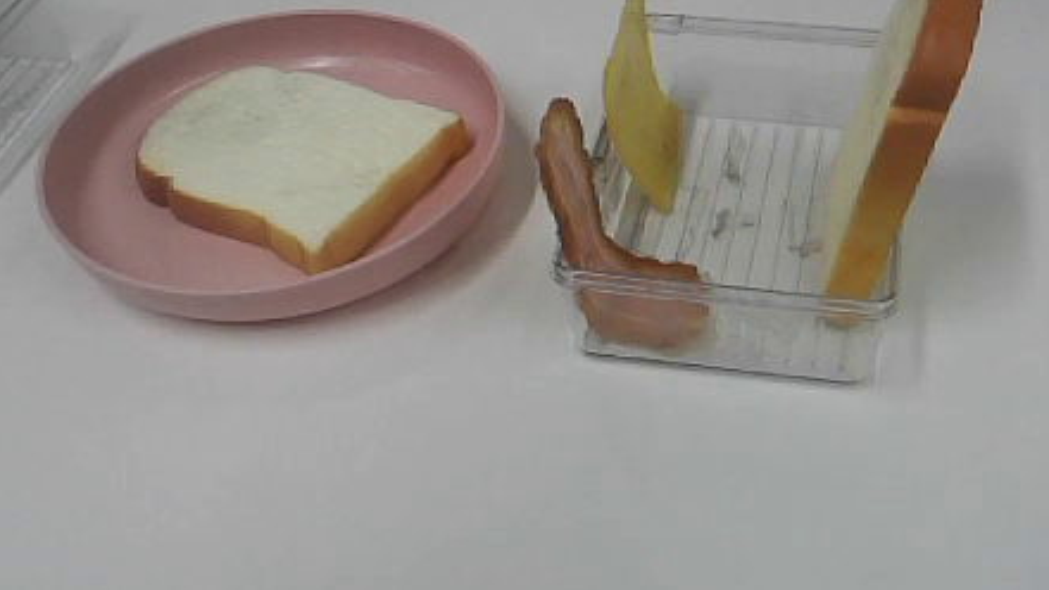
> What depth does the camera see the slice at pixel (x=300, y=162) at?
Approximately 52.9 cm
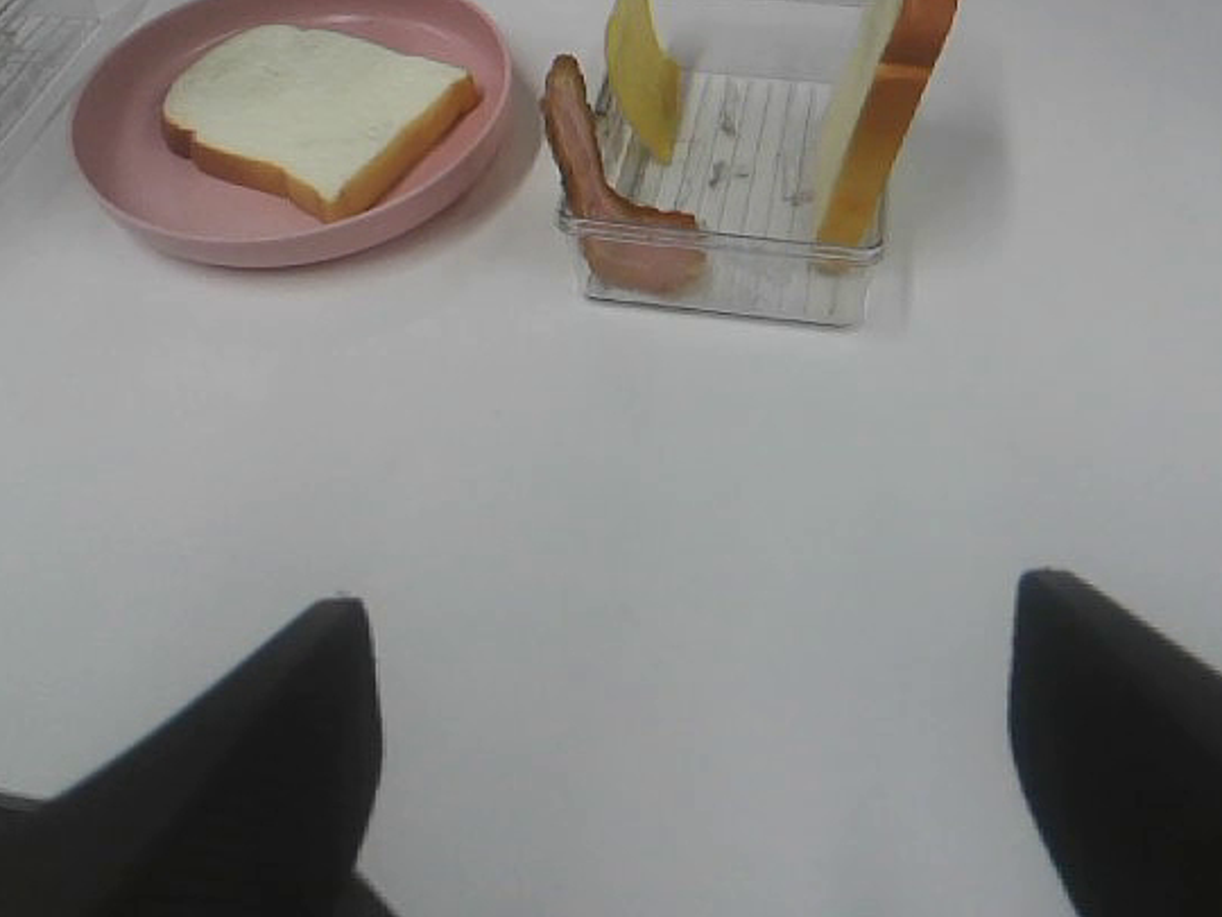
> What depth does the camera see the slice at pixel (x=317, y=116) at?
Approximately 52.9 cm
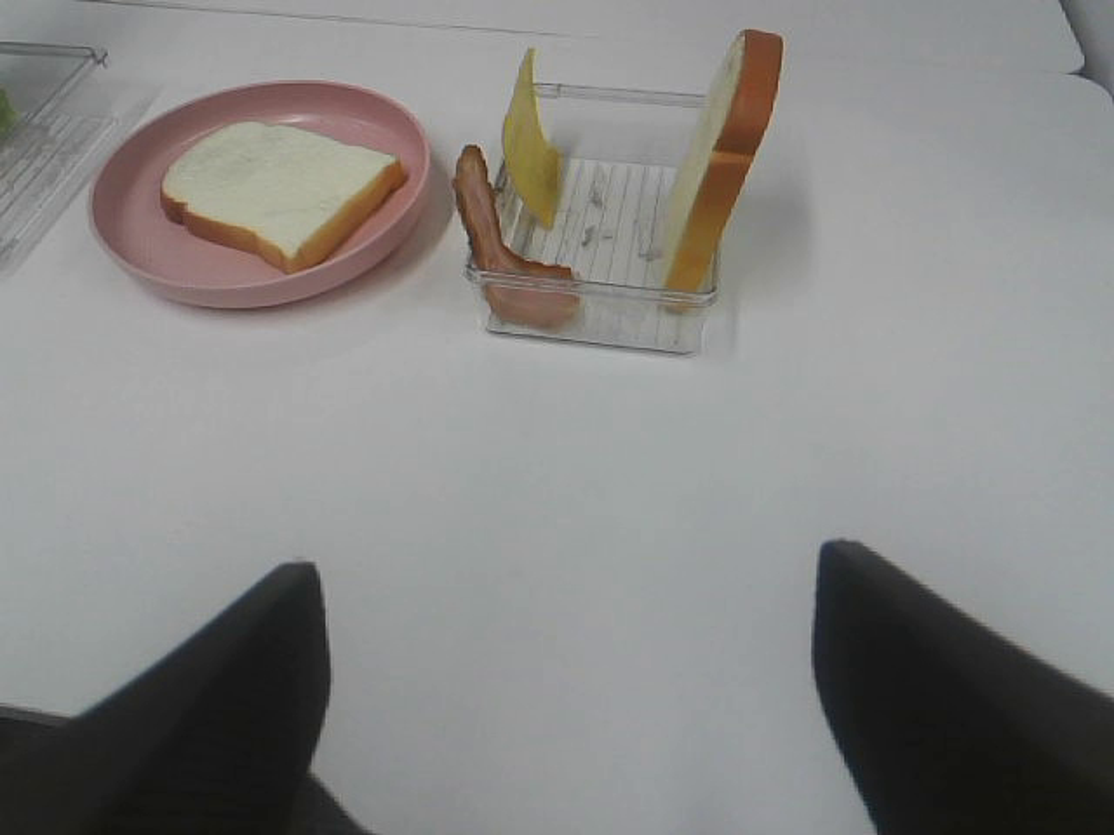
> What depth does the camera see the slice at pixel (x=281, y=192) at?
Approximately 52.9 cm
